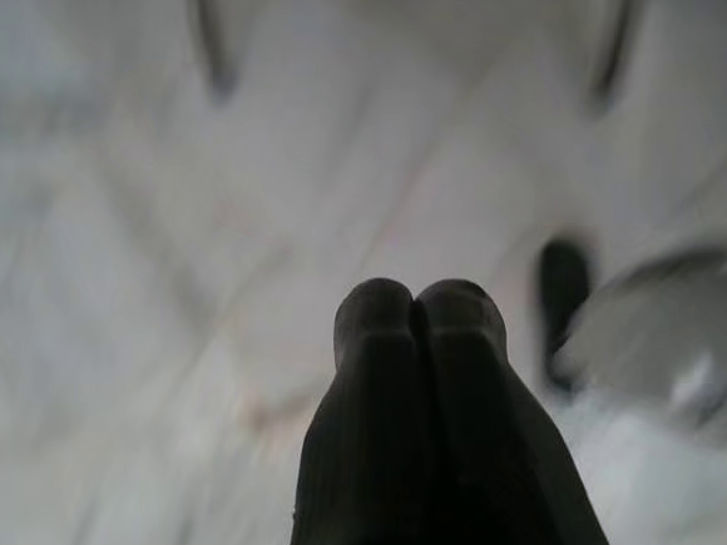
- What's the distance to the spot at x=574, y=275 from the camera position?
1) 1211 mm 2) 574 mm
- 2)
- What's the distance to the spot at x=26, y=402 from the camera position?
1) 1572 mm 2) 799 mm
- 2)
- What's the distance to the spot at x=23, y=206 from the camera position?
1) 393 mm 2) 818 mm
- 2)
